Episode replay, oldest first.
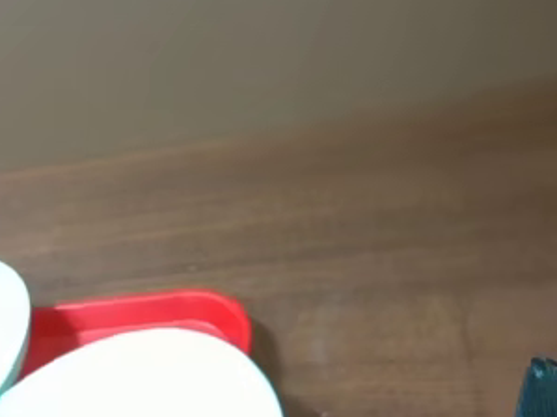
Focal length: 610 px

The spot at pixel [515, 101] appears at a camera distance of 561 mm.
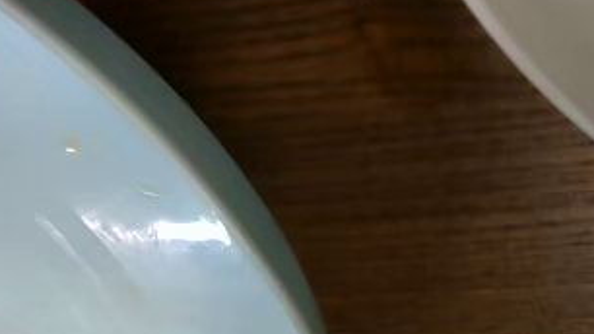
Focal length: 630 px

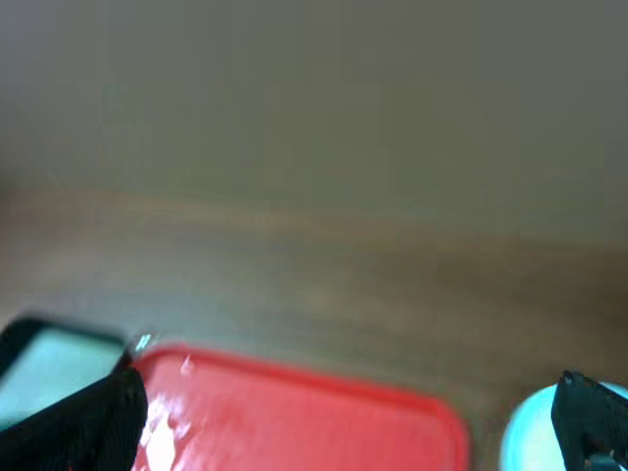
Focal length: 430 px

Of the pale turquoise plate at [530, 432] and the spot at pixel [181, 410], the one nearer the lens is the pale turquoise plate at [530, 432].
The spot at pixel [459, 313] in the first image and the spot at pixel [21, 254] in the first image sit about 347 mm from each other.
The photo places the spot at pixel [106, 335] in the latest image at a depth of 586 mm.
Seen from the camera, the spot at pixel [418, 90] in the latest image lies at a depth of 470 mm.
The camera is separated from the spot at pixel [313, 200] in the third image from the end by 484 mm.
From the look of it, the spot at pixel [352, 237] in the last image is 646 mm from the camera.
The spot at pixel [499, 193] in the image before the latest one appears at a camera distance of 108 mm.
